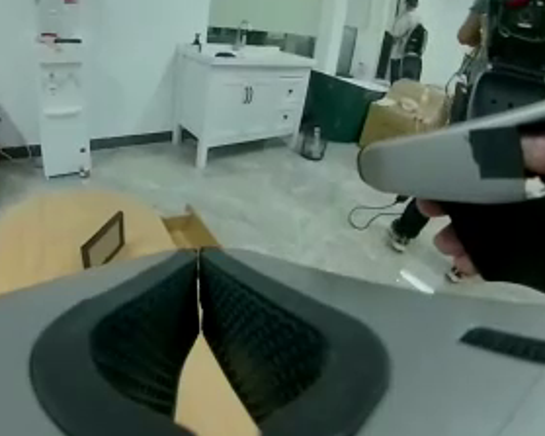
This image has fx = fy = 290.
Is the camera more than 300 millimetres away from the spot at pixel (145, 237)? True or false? true
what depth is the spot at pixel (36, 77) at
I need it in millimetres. Estimated at 1101 millimetres.
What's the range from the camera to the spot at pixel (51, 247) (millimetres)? Roughly 651 millimetres from the viewpoint.
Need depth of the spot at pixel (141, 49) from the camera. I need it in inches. It's about 64.7 inches away.
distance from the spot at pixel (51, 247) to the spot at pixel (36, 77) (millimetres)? About 1130 millimetres apart.
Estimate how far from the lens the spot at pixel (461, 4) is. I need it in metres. 4.308 metres, roughly.
